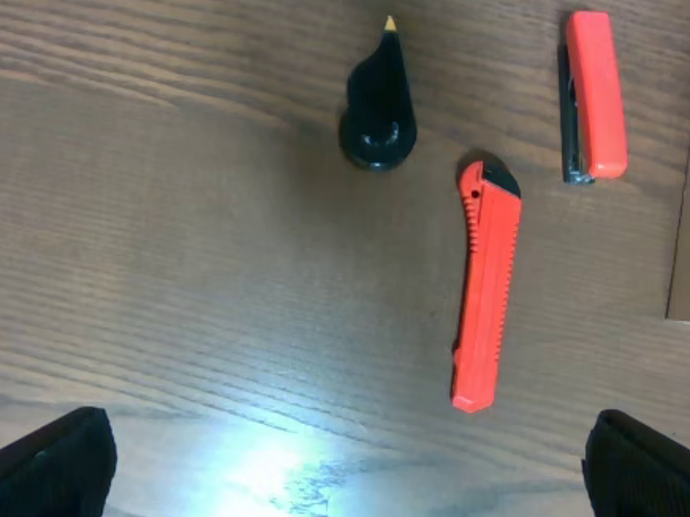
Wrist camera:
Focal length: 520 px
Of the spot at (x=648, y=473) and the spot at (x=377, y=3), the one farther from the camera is the spot at (x=377, y=3).
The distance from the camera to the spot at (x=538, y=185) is 0.324 meters.
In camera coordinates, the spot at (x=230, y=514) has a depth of 0.302 meters.
